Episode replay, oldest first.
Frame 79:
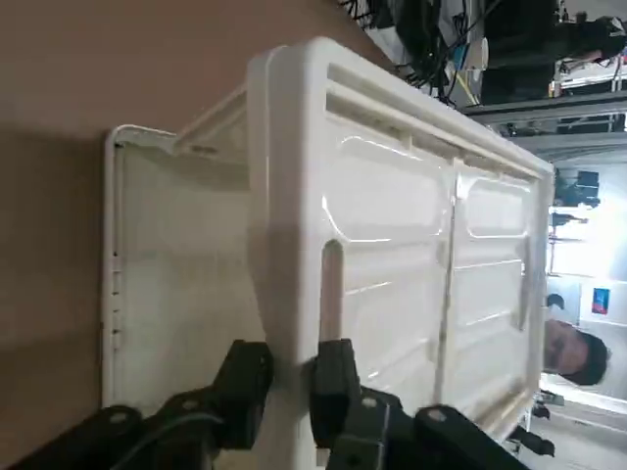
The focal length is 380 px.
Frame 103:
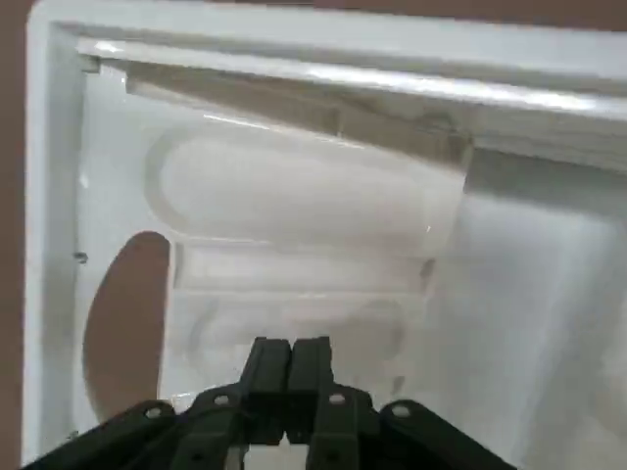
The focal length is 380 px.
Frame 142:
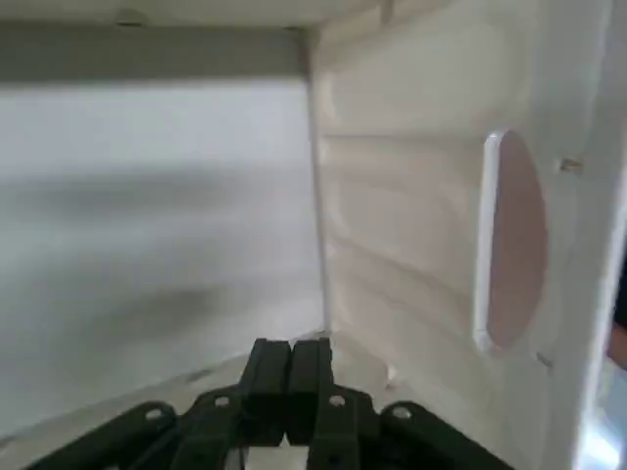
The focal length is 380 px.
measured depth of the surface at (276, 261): 30 centimeters.
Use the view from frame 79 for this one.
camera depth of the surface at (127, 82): 31 centimeters.
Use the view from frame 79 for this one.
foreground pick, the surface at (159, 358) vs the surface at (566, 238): The surface at (159, 358).
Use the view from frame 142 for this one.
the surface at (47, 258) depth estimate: 23 centimeters.
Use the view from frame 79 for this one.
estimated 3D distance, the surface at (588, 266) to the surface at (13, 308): 737 centimeters.
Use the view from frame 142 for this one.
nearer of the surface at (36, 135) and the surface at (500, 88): The surface at (500, 88).
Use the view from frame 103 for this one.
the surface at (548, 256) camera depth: 27 centimeters.
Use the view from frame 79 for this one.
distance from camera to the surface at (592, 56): 362 centimeters.
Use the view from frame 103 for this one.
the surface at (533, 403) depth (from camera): 29 centimeters.
